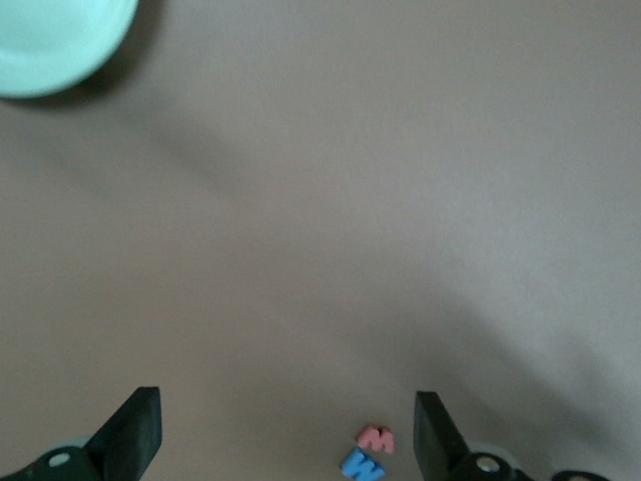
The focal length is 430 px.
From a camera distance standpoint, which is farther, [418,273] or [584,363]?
[584,363]

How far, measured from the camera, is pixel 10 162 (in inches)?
13.52

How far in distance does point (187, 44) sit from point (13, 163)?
171 mm

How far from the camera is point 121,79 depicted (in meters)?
0.330

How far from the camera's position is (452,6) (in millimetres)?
327

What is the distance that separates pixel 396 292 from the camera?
38.7 centimetres

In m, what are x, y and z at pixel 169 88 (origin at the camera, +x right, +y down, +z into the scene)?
(-0.117, -0.118, 0.333)

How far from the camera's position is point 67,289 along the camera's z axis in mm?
374

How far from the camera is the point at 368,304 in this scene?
1.279 feet

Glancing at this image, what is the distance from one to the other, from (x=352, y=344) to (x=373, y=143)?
0.600ft

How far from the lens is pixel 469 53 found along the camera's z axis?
33.6 cm

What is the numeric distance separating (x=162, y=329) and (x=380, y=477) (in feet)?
0.888

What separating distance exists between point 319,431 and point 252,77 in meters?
0.334

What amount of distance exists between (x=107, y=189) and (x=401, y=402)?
333 millimetres

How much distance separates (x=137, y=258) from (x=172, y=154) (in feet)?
0.314

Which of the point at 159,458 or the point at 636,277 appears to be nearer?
the point at 636,277

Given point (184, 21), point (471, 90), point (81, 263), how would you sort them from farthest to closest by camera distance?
point (81, 263)
point (471, 90)
point (184, 21)

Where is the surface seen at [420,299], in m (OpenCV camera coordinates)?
(0.090, 0.053, 0.390)

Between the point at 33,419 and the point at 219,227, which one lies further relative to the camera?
the point at 33,419

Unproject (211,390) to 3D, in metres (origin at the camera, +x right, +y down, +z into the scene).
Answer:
(-0.104, 0.144, 0.407)

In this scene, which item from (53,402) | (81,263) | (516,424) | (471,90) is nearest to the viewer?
(471,90)

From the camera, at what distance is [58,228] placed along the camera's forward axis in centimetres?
35.9

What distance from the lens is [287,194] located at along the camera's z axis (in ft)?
1.180
